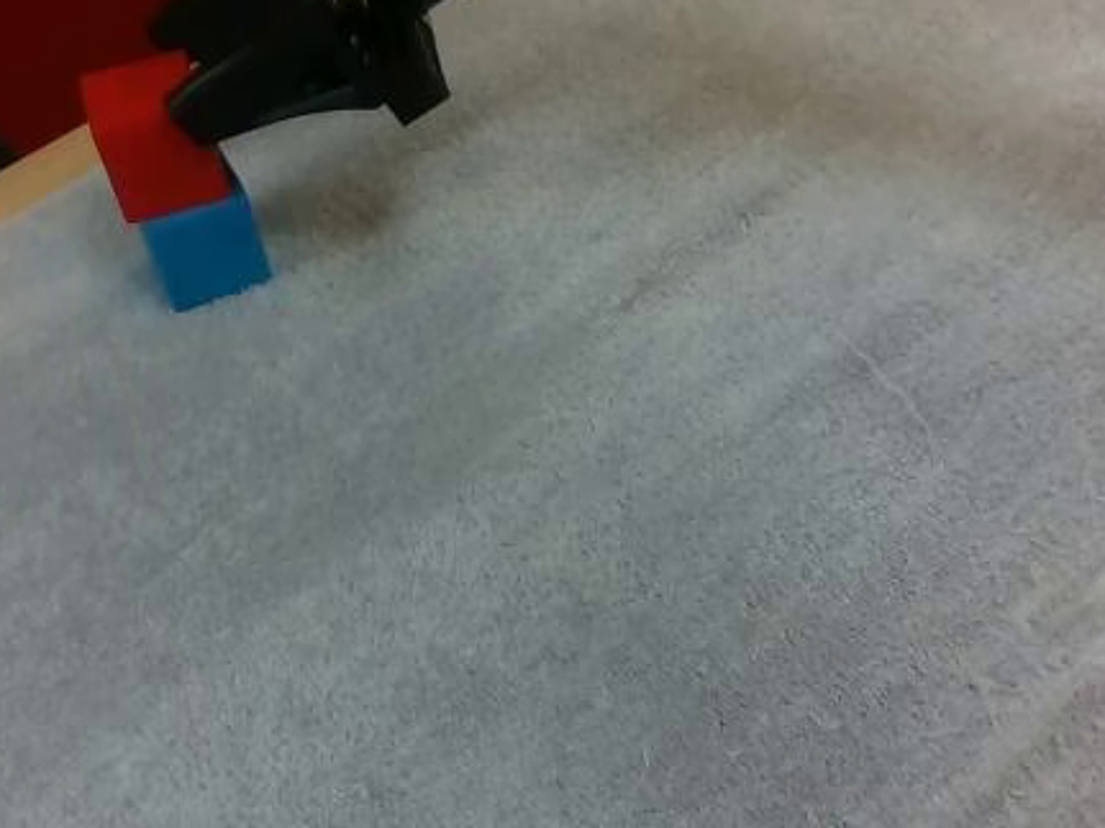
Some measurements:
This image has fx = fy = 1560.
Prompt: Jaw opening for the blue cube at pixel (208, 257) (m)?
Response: 0.038m

